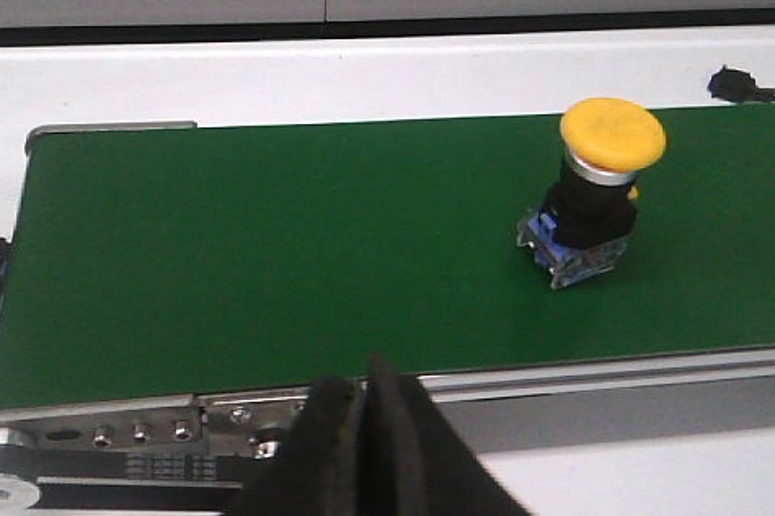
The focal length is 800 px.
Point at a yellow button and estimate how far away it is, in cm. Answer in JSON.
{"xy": [614, 134], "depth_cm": 29.0}
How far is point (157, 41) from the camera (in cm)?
55.3
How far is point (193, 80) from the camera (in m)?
0.524
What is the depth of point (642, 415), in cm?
37.8
